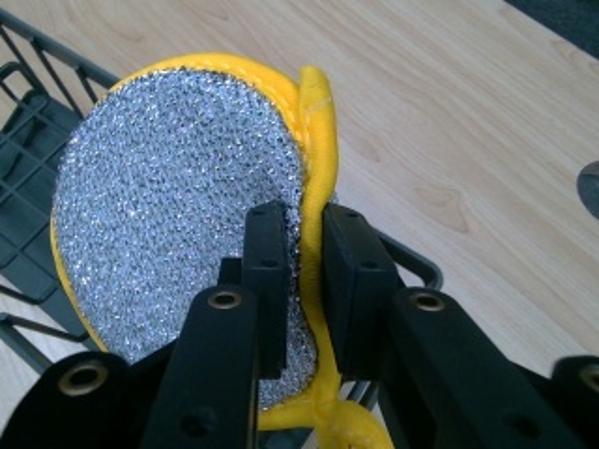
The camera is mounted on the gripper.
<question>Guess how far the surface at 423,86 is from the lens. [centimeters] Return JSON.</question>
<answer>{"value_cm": 28.6}</answer>
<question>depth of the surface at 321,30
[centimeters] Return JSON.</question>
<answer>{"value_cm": 30.4}</answer>
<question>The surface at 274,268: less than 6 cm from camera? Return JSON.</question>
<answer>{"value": false}</answer>
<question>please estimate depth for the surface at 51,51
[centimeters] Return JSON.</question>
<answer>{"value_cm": 16.0}</answer>
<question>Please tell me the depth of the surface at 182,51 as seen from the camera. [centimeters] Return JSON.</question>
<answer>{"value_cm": 29.0}</answer>
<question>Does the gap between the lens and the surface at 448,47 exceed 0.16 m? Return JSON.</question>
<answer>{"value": true}</answer>
